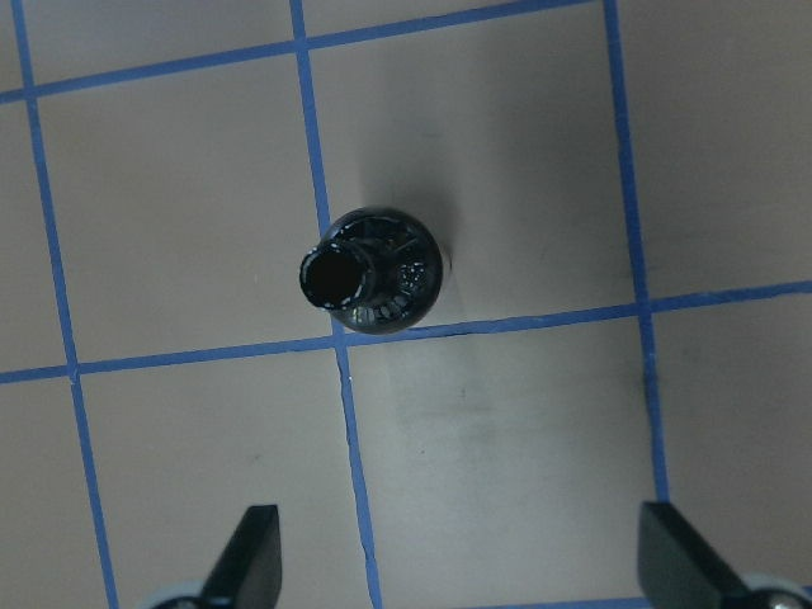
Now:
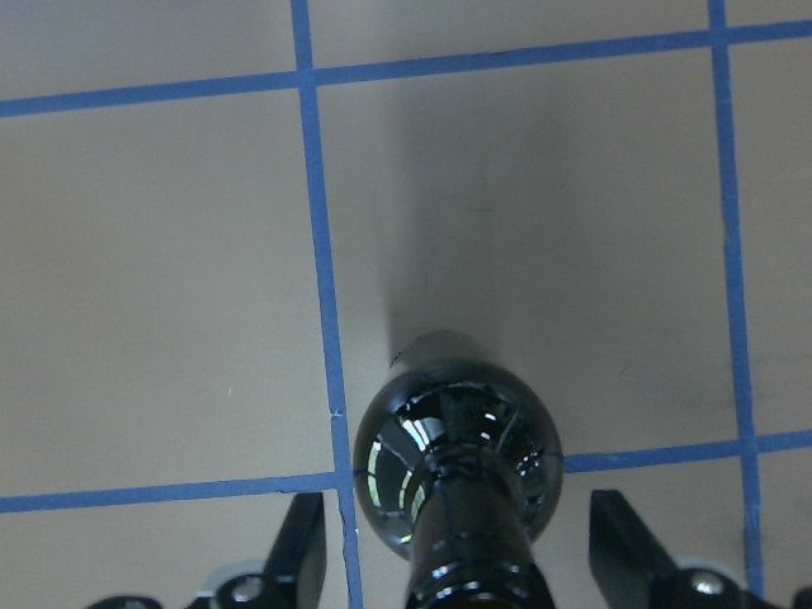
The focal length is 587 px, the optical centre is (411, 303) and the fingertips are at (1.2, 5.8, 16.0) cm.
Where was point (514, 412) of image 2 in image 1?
[413, 239]
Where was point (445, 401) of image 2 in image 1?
[368, 225]
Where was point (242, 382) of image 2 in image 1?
[265, 272]
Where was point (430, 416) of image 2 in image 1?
[356, 236]
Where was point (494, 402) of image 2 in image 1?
[401, 231]
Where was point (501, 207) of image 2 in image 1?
[447, 132]
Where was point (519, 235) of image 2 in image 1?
[462, 153]
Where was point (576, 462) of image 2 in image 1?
[511, 323]
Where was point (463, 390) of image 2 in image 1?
[381, 220]
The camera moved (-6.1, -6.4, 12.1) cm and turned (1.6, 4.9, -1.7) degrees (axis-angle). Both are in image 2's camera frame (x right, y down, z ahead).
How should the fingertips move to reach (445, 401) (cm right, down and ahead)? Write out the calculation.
Same point in image 1: (368, 225)
Lens distortion: small
Corrected for the turn = (368, 225) rotated by (-1.6, -4.9, 1.7) degrees = (319, 239)
Shift in y = 239 − 401 = -162 px
Pixels from centre = 239 − 303 = -64 px
Depth = (focal length × move down − pixels from centre × move ahead) ÷ shift = (587 × (-6.4) − (-64) × 12.1) ÷ (-162) = (-3756.8 − (-774.4)) ÷ (-162) = -2982.4 ÷ (-162) = 18.4 cm
Right of the camera = (x − centre x) × depth ÷ focal length = (445 − 411) × 18.4 ÷ 587 = 1.1 cm
Down from the camera = (y − centre y) × depth ÷ focal length = (401 − 303) × 18.4 ÷ 587 = 3.1 cm
From the fingertips = (right, down, depth) − fingertips = (1.1, 3.1, 18.4) − (1.2, 5.8, 16.0) = (-0.1, -2.7, 2.4) cm
Would closing now pinch that exact spot? no
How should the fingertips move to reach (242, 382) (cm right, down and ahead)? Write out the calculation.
Same point in image 1: (265, 272)
Lens distortion: small
Corrected for the turn = (265, 272) rotated by (-1.6, -4.9, 1.7) degrees = (211, 283)
Shift in y = 283 − 382 = -99 px
Pixels from centre = 283 − 303 = -20 px
Depth = (focal length × move down − pixels from centre × move ahead) ÷ shift = (587 × (-6.4) − (-20) × 12.1) ÷ (-99) = (-3756.8 − (-242)) ÷ (-99) = -3514.8 ÷ (-99) = 35.5 cm
Right of the camera = (x − centre x) × depth ÷ focal length = (242 − 411) × 35.5 ÷ 587 = -10.2 cm
Down from the camera = (y − centre y) × depth ÷ focal length = (382 − 303) × 35.5 ÷ 587 = 4.8 cm
From the fingertips = (right, down, depth) − fingertips = (-10.2, 4.8, 35.5) − (1.2, 5.8, 16.0) = (-11.4, -1.0, 19.5) cm
Would closing now pinch that exact spot? no
